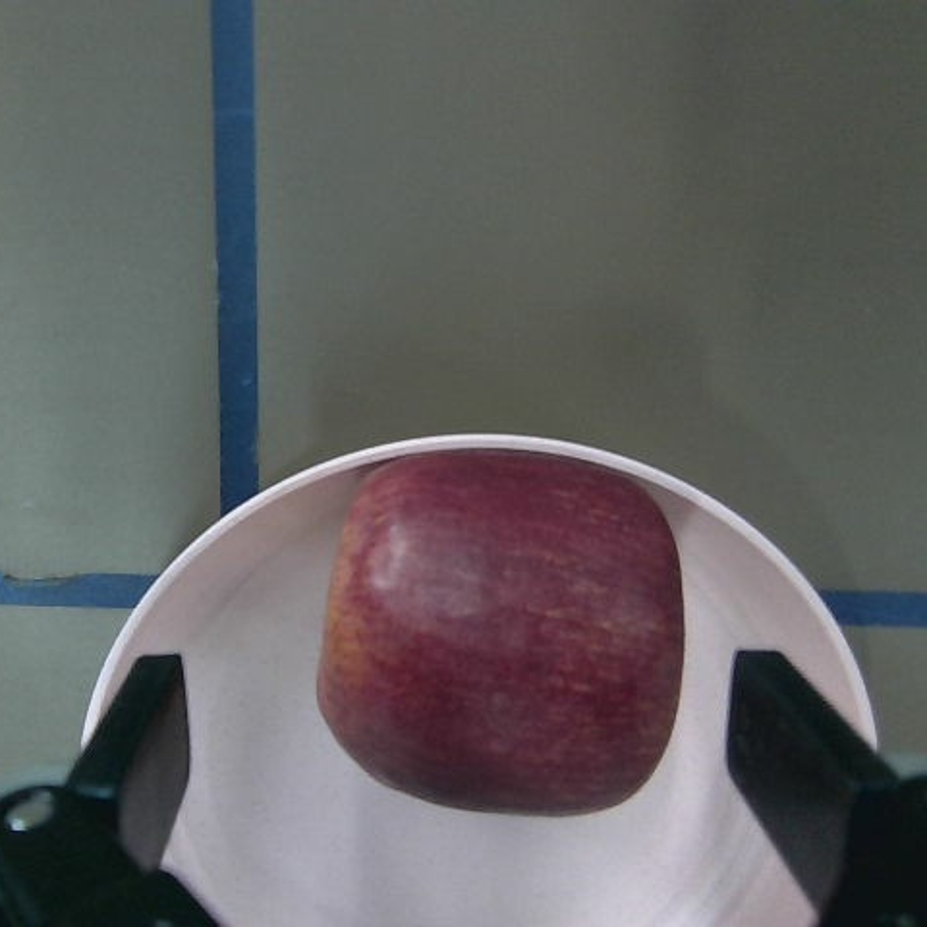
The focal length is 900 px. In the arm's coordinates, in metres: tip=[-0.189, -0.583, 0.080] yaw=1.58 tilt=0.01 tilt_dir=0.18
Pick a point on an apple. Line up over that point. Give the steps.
Apple: at (499, 628)
Going straight down, the gripper lands at: (455, 679)
Error right in the picture ~ 0.007 m
Error up in the picture ~ 0.010 m
Picture right, in the arm's axes = (cos(yaw), sin(yaw)) = (cos(1.58), sin(1.58)) = (-0.009, 1.000)
Picture up, in the arm's axes = (-sin(yaw), cos(yaw)) = (-1.000, -0.009)
Move = error right * picture right + error up * picture up = 0.007 * (-0.009, 1.000) + 0.010 * (-1.000, -0.009) = (-0.010, 0.007) m
Target = tip + move = (-0.189, -0.583) + (-0.010, 0.007) = (-0.199, -0.576) m
Distance to move = sqrt((-0.010)**2 + 0.007**2) = 0.012 m
Lined up before moving (within 0.02 m)? 0.012 < 0.02, so yes
